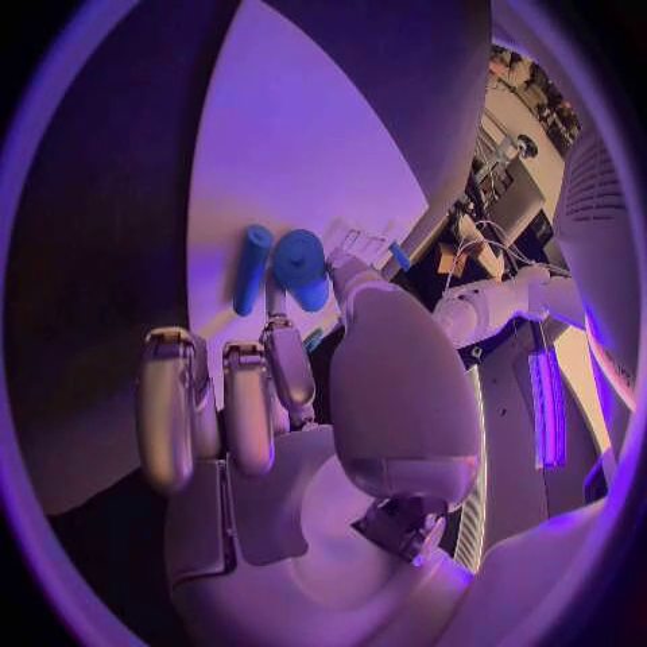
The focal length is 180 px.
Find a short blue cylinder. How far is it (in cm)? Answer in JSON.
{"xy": [256, 245], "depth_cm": 8.1}
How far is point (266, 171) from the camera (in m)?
0.071
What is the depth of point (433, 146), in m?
0.140
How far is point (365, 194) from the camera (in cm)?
13.7
